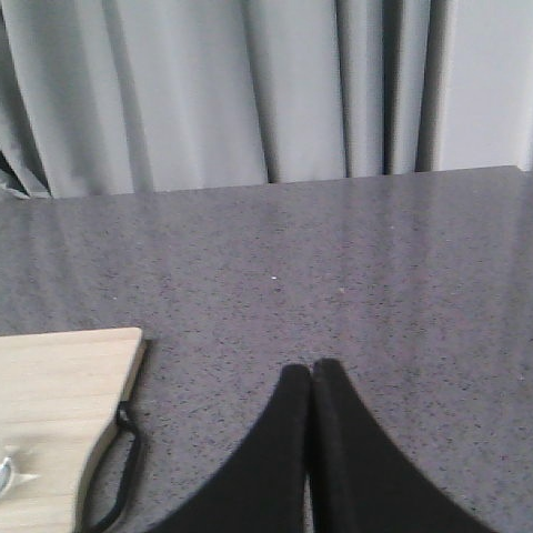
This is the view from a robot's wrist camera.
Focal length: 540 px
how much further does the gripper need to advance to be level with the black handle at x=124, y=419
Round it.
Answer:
9 in.
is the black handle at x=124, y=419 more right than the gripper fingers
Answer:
No.
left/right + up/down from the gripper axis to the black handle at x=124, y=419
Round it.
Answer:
Left 5 in, down 7 in.
